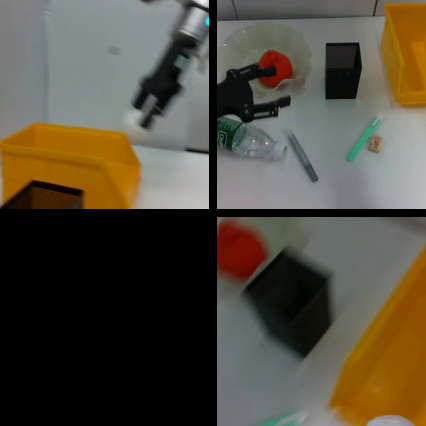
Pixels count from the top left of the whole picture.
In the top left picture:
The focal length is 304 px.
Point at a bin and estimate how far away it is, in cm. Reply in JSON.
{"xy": [69, 154], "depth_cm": 44.3}
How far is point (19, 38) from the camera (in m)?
0.745
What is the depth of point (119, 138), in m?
0.541
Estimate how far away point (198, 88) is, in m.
2.541
